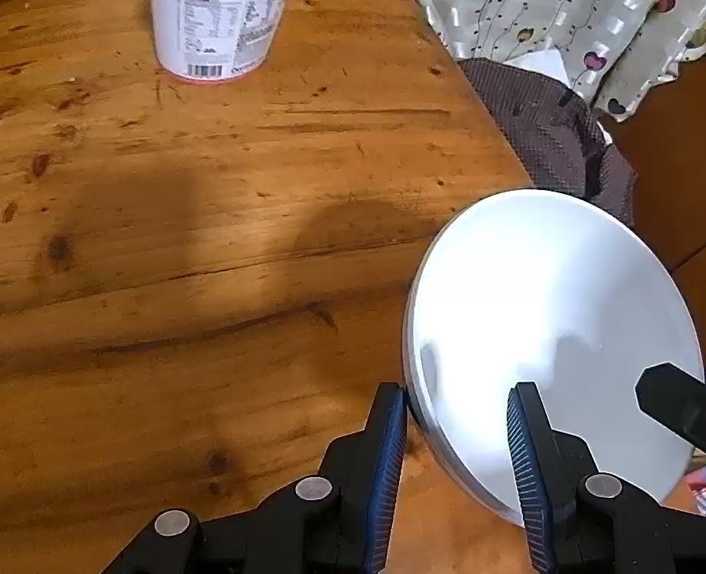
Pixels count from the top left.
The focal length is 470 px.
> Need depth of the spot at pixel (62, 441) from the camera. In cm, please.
18.0 centimetres
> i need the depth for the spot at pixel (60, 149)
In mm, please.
248 millimetres
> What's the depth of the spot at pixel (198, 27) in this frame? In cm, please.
25.5 centimetres
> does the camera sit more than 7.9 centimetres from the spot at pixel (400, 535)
Yes
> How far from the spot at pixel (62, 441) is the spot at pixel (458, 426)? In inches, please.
6.9 inches
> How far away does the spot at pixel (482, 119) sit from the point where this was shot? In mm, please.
358 millimetres
